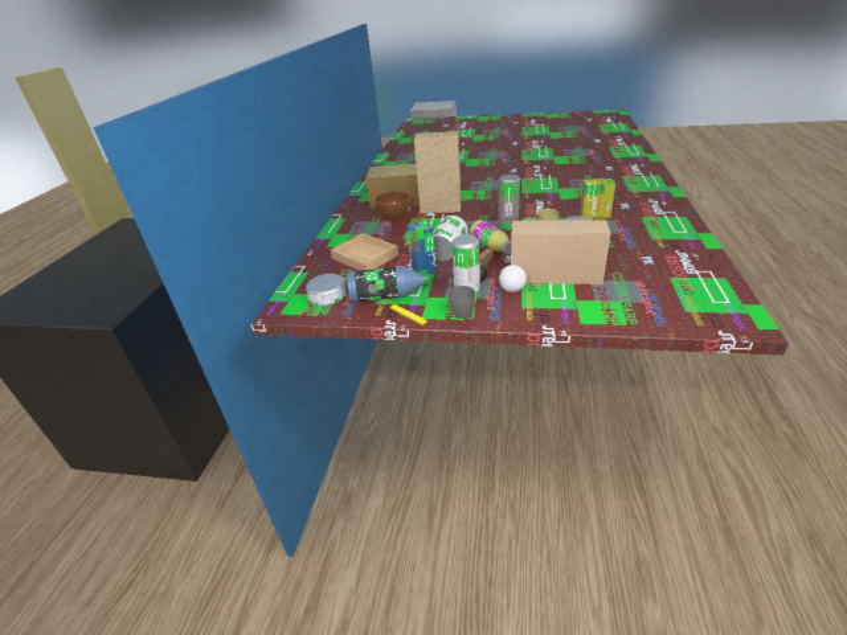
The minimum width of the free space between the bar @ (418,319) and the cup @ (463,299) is 2.2 inches.
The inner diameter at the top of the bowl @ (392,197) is 3.7 inches.
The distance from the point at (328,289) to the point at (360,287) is 3.1 inches.
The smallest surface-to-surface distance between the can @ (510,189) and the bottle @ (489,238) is 2.0 inches.
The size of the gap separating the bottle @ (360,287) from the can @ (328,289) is 0.6 inches.
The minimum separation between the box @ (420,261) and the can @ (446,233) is 0.5 inches.
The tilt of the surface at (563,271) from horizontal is 90 deg.
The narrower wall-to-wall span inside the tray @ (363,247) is 4.0 inches.
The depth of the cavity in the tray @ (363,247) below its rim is 0.8 inches.
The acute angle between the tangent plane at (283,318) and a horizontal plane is 1 deg.
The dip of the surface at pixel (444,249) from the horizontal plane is 90 deg.
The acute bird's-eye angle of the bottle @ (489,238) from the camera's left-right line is 60 deg.
